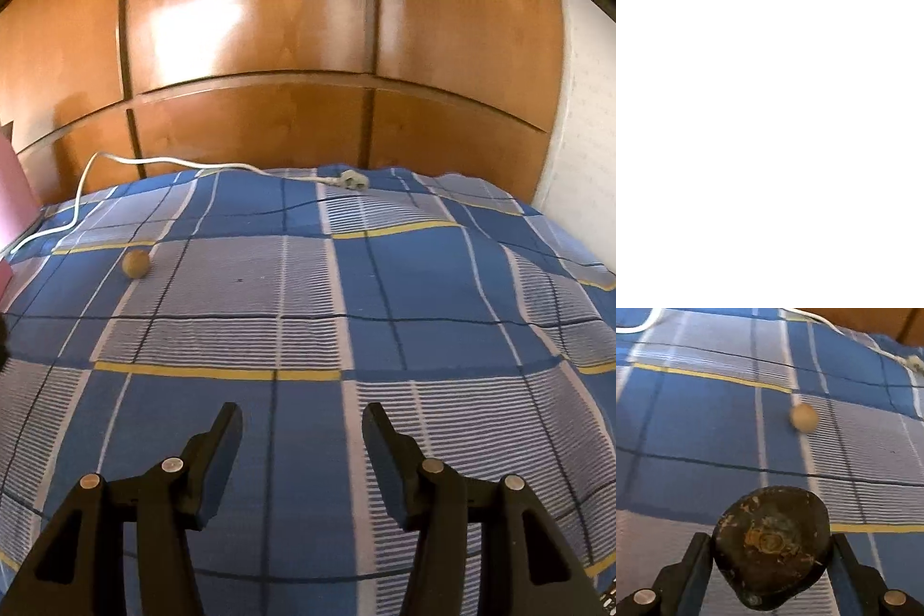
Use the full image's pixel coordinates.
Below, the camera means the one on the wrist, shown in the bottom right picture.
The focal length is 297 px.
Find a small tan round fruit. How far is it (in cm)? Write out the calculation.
Pixel: (803, 417)
Opposite edges: (791, 407), (816, 428)
Apparent span = √((816 - 791)² + (428 - 407)²) = 33 px
Real span ≈ 2.8 cm
Distance = focal length × real span / apparent span = 297 × 2.8 / 33 = 25.2 cm
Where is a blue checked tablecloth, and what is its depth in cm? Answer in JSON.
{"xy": [867, 453], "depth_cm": 26.8}
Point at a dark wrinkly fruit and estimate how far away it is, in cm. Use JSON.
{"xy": [771, 545], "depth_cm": 10.2}
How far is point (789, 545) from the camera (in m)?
0.101
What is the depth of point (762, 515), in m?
0.108
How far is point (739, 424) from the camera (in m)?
0.249
